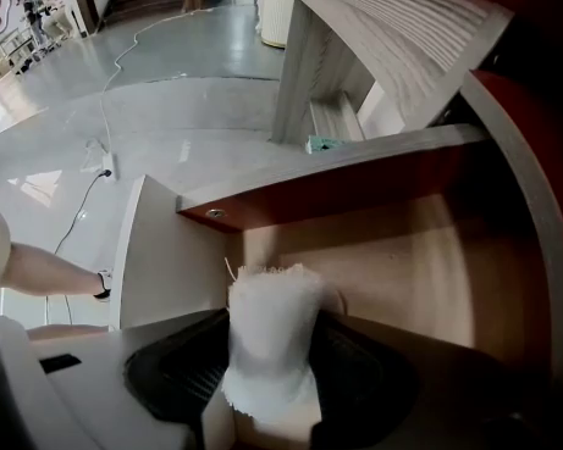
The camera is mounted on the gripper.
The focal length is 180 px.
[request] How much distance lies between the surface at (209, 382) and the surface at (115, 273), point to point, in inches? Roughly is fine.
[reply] 3 in.
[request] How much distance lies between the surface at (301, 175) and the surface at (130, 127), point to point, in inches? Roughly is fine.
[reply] 45 in.
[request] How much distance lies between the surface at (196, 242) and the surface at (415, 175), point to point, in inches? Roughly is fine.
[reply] 5 in.
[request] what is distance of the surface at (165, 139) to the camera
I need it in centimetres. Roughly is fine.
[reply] 77 cm.
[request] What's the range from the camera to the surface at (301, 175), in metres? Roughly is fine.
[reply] 0.08 m.
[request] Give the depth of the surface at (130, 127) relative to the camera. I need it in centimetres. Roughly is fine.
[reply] 73 cm.
